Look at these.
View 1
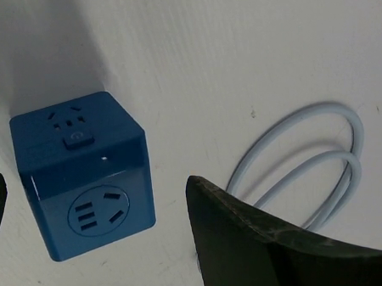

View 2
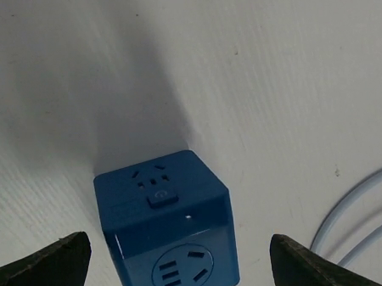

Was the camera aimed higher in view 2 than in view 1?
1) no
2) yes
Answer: 2
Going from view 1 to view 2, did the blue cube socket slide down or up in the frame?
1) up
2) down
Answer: 2
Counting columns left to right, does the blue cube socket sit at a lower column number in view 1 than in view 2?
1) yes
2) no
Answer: 1
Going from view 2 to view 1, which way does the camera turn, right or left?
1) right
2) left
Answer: 1
